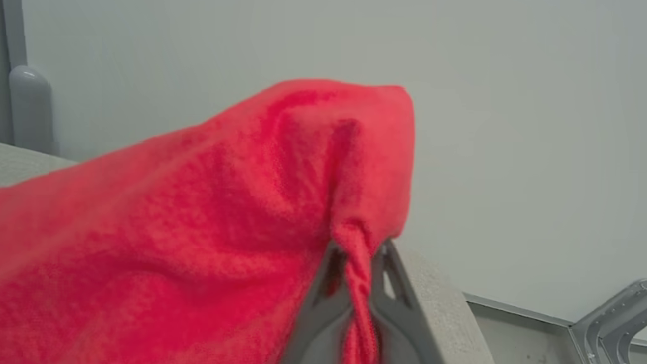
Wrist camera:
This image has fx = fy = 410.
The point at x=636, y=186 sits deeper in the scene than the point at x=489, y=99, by 3.2 in.
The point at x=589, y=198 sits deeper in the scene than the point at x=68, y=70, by 4.5 in.
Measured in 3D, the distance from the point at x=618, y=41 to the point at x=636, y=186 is 10.2 in.
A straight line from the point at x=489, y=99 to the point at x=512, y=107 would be 1.3 in long.
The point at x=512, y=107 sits 19.5 in from the camera.
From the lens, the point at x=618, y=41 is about 17.2 in away.
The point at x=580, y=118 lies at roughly 19.8 in from the camera.
